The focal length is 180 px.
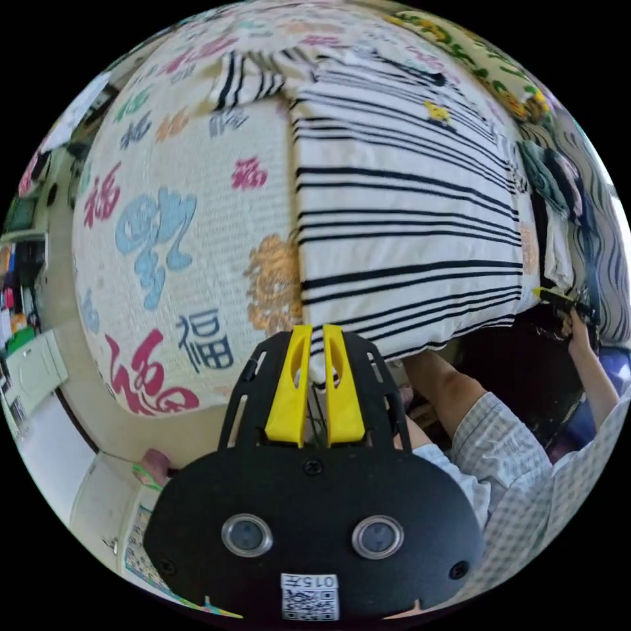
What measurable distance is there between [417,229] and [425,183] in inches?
3.50

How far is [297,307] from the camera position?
0.263 m

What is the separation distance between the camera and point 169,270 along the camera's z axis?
0.678 ft

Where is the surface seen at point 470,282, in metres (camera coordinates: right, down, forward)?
(0.308, -0.078, 0.293)

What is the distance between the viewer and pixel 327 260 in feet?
0.811

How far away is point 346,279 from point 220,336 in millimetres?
198

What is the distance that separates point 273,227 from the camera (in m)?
0.225

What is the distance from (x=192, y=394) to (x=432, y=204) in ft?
1.695

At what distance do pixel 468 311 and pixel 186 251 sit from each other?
51.4cm

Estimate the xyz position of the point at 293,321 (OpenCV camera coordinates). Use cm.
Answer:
(-3.7, 0.1, 26.4)

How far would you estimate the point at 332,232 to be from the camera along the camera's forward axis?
23.6 centimetres

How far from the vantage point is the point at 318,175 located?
8.10 inches

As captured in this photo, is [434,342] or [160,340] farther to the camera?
[434,342]

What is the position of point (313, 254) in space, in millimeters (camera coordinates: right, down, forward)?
(-7, -91, 241)

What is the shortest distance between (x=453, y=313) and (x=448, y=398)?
0.288 m

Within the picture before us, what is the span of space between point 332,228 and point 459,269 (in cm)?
25.5

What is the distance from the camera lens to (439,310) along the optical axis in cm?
29.6

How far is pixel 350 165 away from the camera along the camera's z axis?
0.206 metres

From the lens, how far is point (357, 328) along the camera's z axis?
0.914 feet
